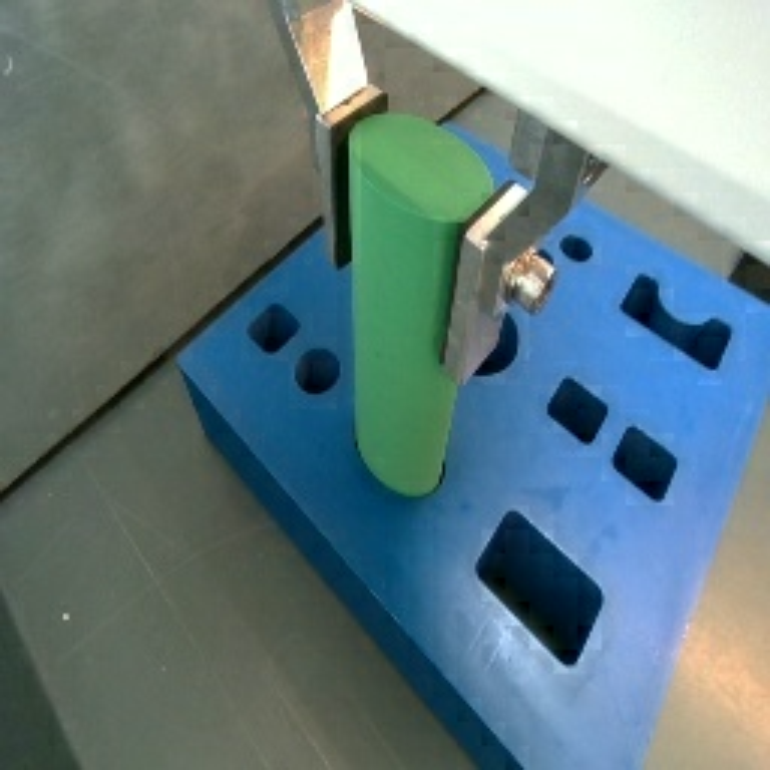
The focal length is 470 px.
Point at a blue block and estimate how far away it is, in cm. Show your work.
Pixel: (542, 603)
Edge pixels: (350, 604), (734, 290)
Apparent size = √((734 - 350)² + (604 - 290)²) = 496 px
Physical size ≈ 24.3 cm
Depth = focal length × physical size / apparent size = 470 × 24.3 / 496 = 23.0 cm
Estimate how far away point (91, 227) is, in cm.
27.7
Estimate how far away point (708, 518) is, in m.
0.20
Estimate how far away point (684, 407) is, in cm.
22.2
